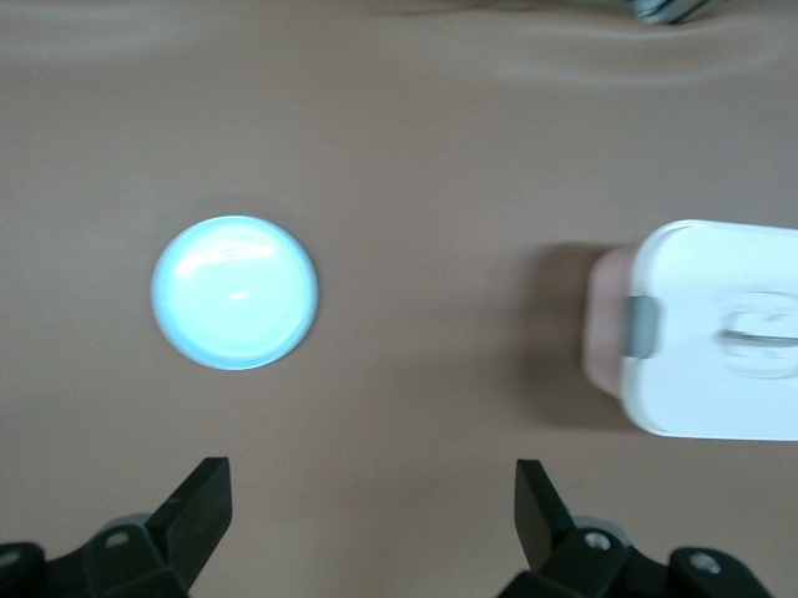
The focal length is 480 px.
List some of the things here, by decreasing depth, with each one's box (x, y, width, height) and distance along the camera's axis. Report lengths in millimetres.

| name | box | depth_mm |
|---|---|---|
| light blue round lid | [151, 216, 167, 154] | 590 |
| white lidded container | [582, 221, 216, 219] | 518 |

